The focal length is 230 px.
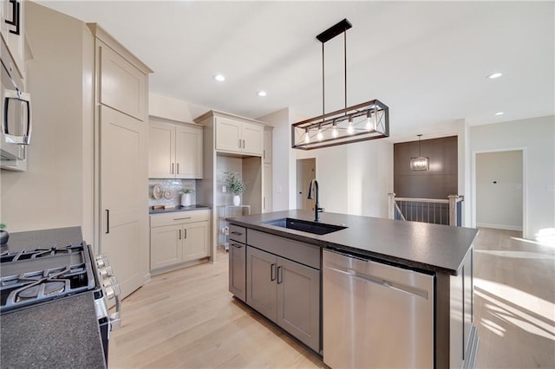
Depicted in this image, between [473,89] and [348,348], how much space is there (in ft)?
13.3

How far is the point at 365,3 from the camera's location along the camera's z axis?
1.83m

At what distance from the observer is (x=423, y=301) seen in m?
1.11

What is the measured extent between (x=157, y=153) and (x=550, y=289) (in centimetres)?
534

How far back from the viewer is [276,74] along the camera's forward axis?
9.78 ft

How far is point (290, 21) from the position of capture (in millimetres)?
2010

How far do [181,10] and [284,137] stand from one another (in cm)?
261

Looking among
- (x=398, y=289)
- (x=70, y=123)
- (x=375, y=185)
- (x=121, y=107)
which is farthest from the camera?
(x=375, y=185)

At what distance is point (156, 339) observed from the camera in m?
1.87

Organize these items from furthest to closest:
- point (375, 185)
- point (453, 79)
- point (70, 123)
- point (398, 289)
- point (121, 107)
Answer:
point (375, 185)
point (453, 79)
point (121, 107)
point (70, 123)
point (398, 289)

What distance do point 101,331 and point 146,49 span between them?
2.73m

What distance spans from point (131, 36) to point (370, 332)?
3.16 m

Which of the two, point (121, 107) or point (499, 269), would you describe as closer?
point (121, 107)

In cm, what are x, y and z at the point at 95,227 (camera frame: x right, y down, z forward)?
(-172, 41, 216)

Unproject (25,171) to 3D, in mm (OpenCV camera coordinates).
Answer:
(-1947, -104, 1764)

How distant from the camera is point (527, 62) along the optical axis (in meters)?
2.68

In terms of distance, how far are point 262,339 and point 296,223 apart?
1059mm

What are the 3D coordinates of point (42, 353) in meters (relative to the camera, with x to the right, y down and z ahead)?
(-0.47, 0.34, 0.46)

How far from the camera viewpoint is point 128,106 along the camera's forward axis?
2.52 m

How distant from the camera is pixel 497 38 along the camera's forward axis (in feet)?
7.37

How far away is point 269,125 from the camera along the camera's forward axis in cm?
441

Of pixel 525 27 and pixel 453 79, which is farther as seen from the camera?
pixel 453 79

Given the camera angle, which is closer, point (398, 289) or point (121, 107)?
point (398, 289)
